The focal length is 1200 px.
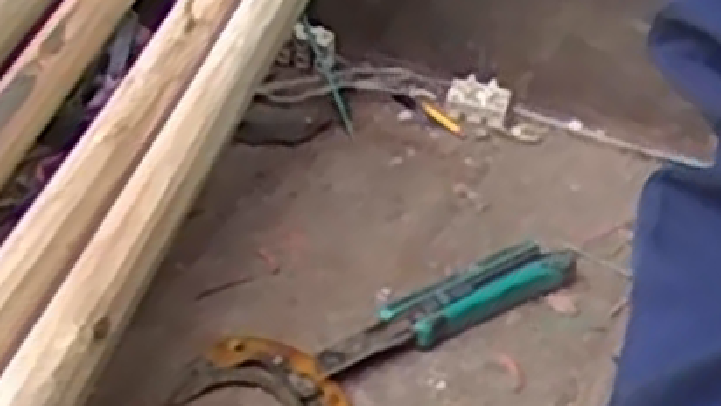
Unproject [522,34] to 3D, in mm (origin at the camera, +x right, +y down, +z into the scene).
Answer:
(117, -122, 867)

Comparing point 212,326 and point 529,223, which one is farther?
point 529,223

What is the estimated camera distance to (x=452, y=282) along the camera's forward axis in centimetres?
70.5

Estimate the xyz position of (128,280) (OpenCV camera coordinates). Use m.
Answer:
(-0.113, 0.038, 0.583)

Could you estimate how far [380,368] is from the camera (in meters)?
0.67

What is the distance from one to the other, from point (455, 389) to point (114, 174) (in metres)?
0.22

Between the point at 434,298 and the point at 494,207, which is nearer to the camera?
the point at 434,298

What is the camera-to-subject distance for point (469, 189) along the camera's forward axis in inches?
32.15

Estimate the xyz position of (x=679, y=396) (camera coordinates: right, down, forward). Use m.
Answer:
(0.082, 0.050, 0.307)

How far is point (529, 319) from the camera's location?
718mm

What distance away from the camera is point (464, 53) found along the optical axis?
0.90 metres

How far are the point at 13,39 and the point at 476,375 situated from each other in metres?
0.34

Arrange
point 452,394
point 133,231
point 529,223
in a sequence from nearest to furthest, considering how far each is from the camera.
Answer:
1. point 133,231
2. point 452,394
3. point 529,223

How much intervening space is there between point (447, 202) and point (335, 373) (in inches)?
7.56

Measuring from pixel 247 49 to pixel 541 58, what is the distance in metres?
0.27

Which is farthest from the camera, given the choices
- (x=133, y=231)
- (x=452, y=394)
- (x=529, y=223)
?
(x=529, y=223)

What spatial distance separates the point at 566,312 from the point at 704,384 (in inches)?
16.57

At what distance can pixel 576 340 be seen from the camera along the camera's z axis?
0.70m

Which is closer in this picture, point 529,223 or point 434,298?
point 434,298

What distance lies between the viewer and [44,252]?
2.000 feet

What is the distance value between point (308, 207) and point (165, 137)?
0.17m

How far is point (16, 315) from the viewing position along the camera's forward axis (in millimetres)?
578

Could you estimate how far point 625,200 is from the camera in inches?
32.13
